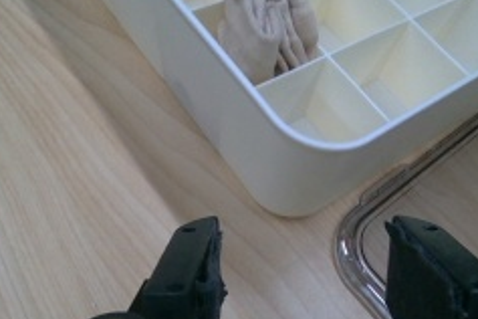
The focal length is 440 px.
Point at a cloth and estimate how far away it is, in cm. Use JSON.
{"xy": [269, 23], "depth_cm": 20.2}
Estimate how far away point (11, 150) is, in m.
0.23
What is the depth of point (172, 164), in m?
0.24
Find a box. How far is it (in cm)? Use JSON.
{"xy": [426, 39], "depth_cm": 24.5}
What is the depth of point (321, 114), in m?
0.24
